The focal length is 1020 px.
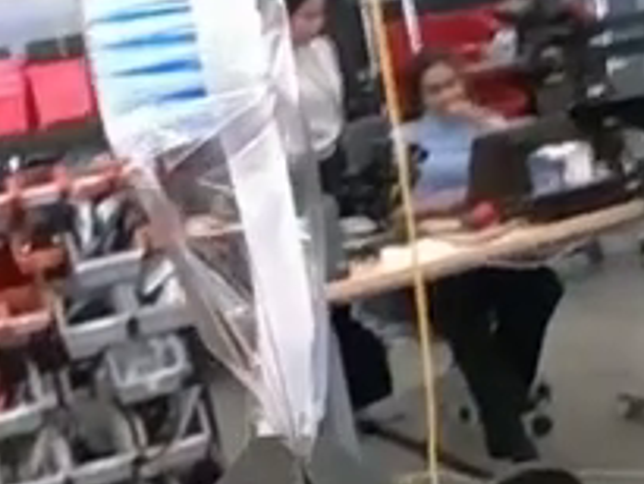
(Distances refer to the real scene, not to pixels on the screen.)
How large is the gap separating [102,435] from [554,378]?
2.088 meters

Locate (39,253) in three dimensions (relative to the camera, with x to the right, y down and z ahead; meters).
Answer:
(-0.596, 0.023, 2.079)

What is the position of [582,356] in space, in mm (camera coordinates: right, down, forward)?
(963, 438, 3954)

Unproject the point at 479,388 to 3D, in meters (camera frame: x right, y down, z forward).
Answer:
(0.447, 0.430, 3.026)

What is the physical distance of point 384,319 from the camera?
343.0 cm

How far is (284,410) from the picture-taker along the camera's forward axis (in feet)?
0.350

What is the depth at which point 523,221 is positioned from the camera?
260.8 cm

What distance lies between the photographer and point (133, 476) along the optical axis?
6.915 ft

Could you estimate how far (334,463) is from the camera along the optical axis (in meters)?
0.096

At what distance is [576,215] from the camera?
8.446 ft

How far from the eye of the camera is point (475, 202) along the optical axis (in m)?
2.751

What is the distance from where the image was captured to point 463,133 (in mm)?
2906

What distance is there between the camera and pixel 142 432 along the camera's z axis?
2.145 meters
